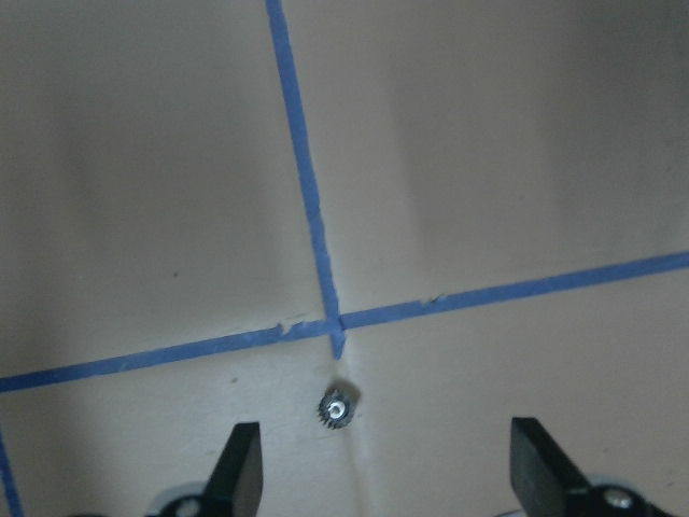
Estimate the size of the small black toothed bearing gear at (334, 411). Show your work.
True size ~ 2.4 cm
Edge pixels: (326, 424), (346, 394)
Size in the image = sqrt((346 - 326)**2 + (424 - 394)**2) = 36 px
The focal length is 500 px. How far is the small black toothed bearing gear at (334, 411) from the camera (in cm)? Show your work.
Depth = focal length * true size / size in the image = 500 * 2.4 / 36 = 33.3 cm
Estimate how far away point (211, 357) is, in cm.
31.9
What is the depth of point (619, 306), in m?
0.30
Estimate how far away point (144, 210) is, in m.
0.31
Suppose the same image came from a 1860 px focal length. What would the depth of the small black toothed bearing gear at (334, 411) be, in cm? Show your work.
Depth = focal length * true size / size in the image = 1860 * 2.4 / 36 = 124.0 cm
